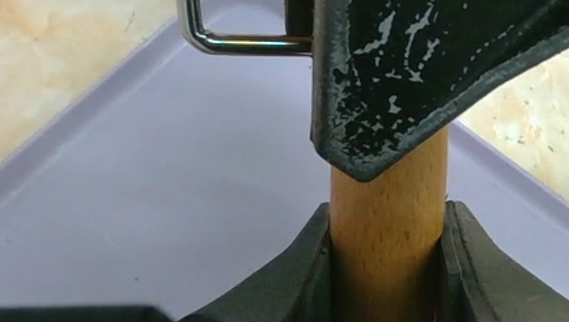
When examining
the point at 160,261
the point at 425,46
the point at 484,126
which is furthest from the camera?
the point at 484,126

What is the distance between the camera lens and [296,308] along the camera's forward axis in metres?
0.08

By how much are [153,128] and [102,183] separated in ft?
0.11

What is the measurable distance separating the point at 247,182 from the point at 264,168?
0.034 feet

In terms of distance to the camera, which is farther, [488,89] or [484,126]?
[484,126]

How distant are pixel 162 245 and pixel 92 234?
2.9 centimetres

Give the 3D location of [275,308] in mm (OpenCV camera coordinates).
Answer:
(-1, 21, 84)

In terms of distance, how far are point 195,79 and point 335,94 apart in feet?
0.70

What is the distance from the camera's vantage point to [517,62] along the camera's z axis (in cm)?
7.8

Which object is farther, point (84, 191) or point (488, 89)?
point (84, 191)

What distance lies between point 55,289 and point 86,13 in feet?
0.44

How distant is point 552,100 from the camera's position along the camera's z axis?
296 millimetres

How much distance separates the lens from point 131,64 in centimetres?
28.0

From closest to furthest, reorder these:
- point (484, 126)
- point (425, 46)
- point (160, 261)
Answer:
point (425, 46) → point (160, 261) → point (484, 126)

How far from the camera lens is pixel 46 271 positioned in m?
0.25

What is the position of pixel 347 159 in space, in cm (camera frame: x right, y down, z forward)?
(1.0, 0.0, 8.8)

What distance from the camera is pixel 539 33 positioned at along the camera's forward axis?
2.93 inches

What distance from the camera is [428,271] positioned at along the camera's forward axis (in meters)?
0.11

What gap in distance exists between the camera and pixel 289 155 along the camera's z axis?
275 millimetres

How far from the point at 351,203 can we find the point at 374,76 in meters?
0.04

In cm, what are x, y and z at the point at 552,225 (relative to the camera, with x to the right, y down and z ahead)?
(13.4, 3.3, 26.6)

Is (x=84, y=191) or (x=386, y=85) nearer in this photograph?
(x=386, y=85)

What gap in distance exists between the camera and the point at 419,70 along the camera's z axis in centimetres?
7.9
